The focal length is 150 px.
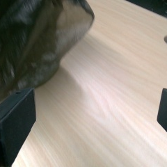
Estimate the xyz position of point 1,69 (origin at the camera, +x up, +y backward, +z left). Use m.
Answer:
(0.018, -0.199, 0.109)

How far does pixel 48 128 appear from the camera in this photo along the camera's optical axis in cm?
23.6

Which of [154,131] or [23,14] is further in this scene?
[154,131]

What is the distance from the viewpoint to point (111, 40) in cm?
37.6

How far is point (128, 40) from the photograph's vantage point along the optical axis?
37.6cm

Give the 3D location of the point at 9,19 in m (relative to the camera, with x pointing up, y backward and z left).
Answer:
(0.069, -0.162, 0.080)

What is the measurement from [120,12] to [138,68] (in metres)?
0.239

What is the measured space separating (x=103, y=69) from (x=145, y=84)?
0.281 feet

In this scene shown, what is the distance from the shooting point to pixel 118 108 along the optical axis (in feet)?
0.844

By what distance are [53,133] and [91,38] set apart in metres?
0.249

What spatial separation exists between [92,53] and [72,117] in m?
0.161

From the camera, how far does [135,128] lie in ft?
0.775

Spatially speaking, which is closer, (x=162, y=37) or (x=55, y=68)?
(x=55, y=68)

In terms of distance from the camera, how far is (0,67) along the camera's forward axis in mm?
196

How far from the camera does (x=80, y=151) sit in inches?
8.48

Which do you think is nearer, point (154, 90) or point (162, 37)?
point (154, 90)

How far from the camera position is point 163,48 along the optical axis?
356 millimetres

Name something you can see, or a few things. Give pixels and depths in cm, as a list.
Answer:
- bag (0, 45): 17.7 cm
